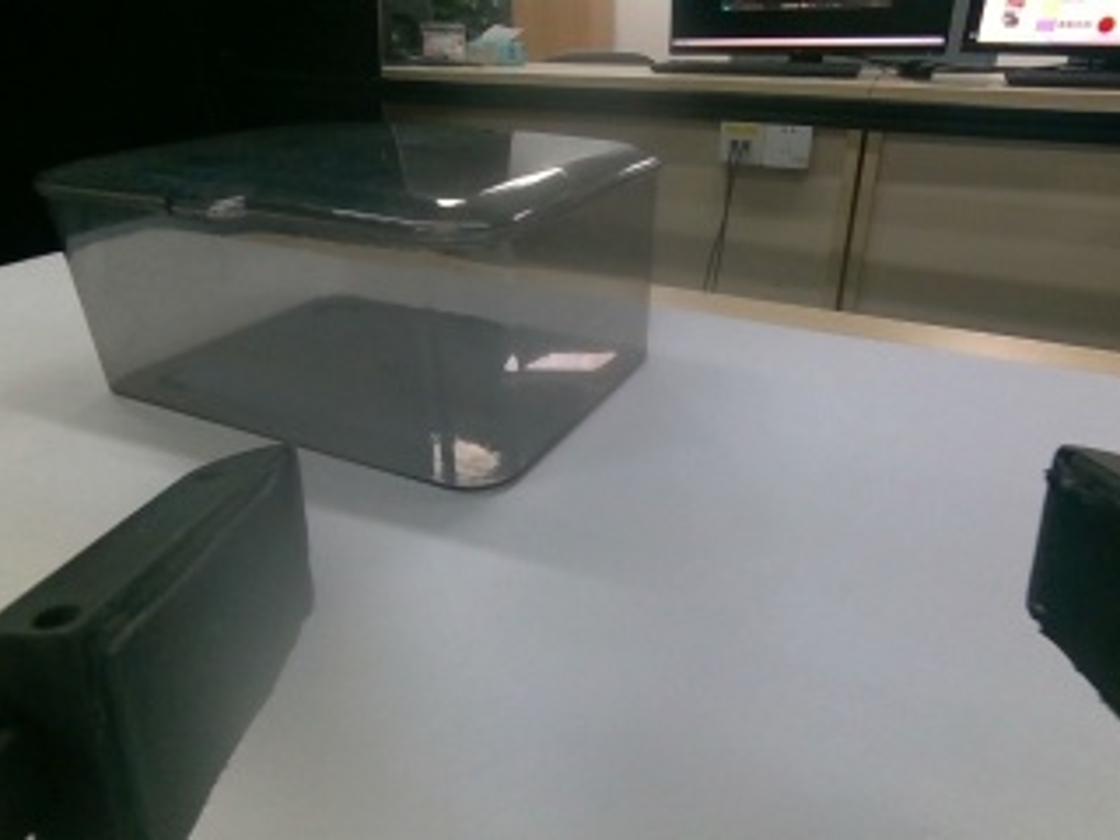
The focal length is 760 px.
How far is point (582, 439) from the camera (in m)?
0.321
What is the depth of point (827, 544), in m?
0.255
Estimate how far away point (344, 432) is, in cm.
29.6
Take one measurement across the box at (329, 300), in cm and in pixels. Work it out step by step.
Physical size: about 25.6 cm
Endpoints: (76, 286), (646, 318)
Apparent size = sqrt((646 - 76)^2 + (318 - 286)^2) = 571 px
